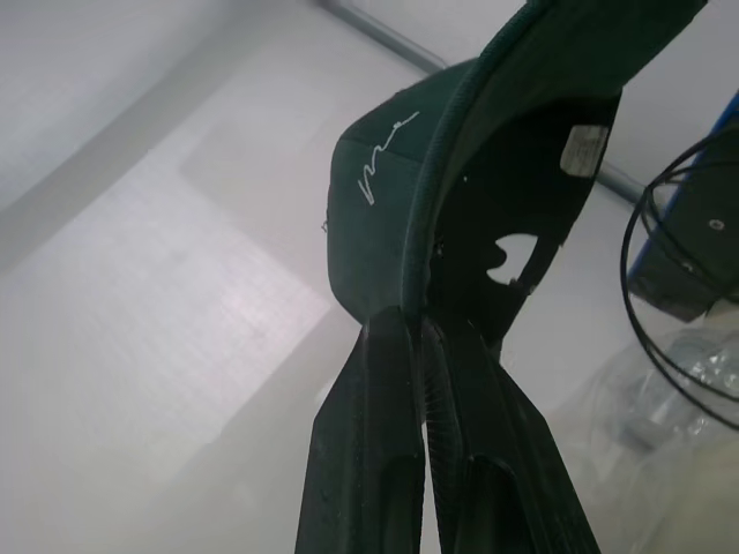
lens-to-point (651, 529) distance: 435 mm
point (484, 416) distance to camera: 66 mm
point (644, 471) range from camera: 492 mm
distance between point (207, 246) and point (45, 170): 312 mm
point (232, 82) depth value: 827 mm
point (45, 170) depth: 760 mm
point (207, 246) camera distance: 740 mm
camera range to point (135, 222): 747 mm
